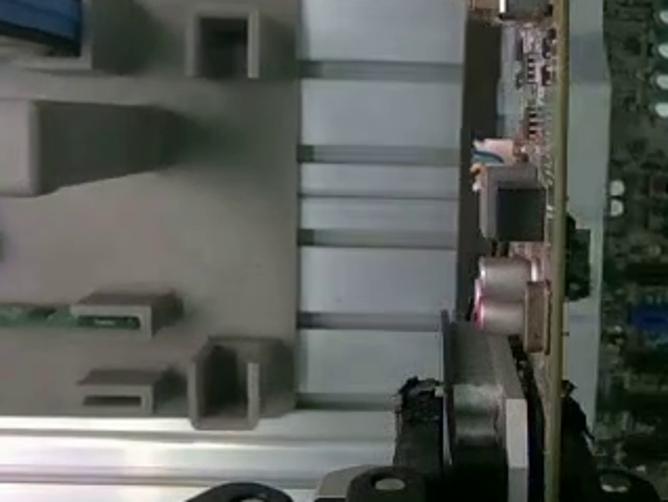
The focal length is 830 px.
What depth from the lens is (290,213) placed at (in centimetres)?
39.3

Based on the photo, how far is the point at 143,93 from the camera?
39.1cm

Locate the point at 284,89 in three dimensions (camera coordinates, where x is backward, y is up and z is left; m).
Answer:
(-0.385, 0.075, 0.022)

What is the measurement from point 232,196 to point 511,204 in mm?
277

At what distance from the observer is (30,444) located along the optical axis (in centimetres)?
43.2

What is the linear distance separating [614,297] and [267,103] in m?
0.183

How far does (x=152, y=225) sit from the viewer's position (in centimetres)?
40.1

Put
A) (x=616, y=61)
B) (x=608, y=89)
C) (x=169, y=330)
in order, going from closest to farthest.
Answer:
(x=608, y=89), (x=616, y=61), (x=169, y=330)

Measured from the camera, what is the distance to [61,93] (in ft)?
1.296

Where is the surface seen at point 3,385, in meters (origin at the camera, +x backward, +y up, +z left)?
(-0.419, -0.062, 0.153)

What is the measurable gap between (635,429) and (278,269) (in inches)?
7.16

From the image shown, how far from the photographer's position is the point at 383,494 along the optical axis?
107 mm

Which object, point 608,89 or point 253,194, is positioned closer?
point 608,89

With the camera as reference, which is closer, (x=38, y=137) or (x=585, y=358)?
(x=585, y=358)

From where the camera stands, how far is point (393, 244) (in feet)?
1.298

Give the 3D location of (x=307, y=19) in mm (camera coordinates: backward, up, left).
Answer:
(-384, 108, 12)

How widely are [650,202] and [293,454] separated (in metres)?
0.208

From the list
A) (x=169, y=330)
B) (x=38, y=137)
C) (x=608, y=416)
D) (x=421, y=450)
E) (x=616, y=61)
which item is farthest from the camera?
(x=169, y=330)

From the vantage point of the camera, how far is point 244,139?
0.390m

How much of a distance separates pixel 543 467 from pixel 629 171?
0.269 meters

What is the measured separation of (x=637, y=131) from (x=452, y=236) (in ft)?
0.324

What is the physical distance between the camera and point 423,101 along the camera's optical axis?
0.383 meters

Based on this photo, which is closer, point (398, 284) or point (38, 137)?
point (38, 137)
